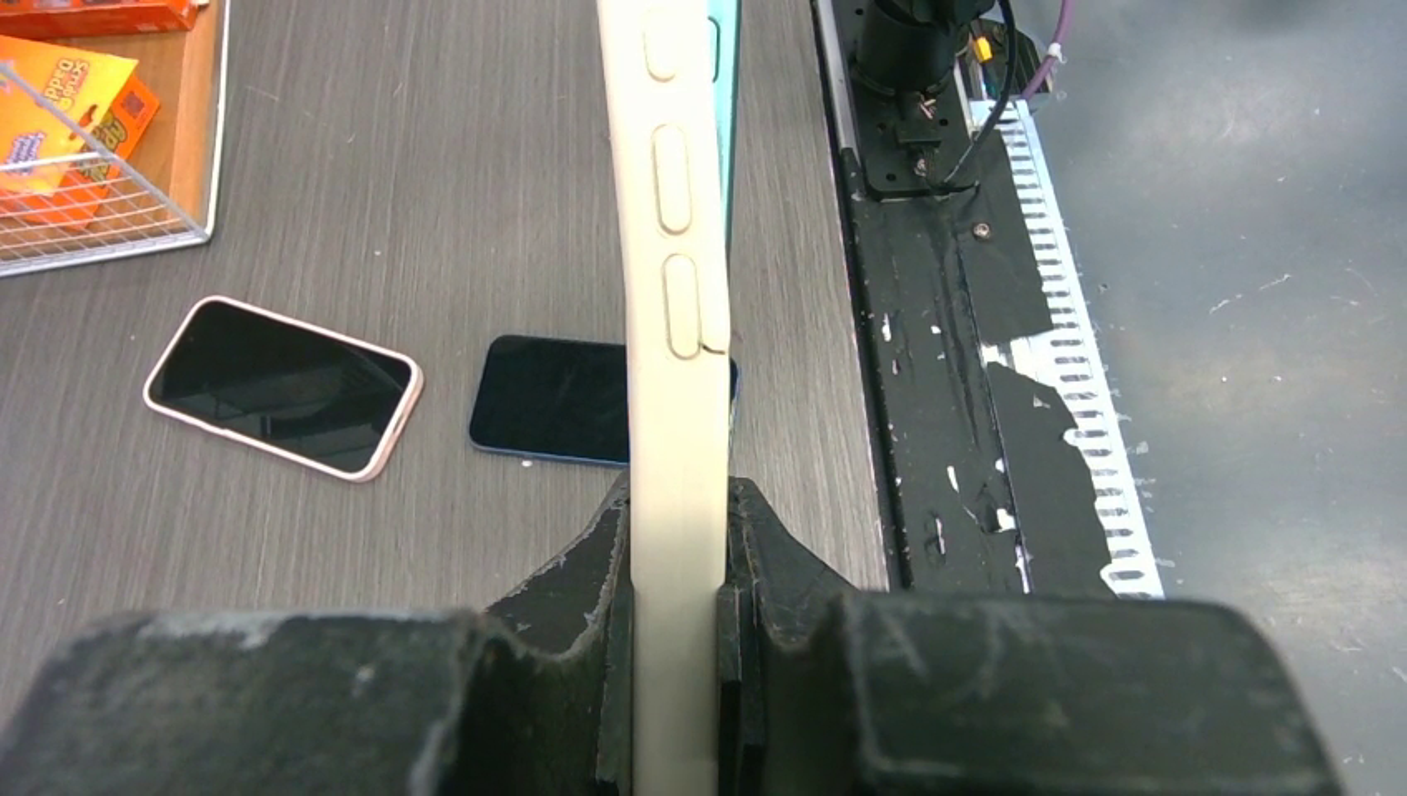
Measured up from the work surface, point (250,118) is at 0.0 centimeters.
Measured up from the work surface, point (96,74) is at 5.6 centimeters.
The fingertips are 23.6 centimeters off the work surface.
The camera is 38.2 centimeters above the work surface.
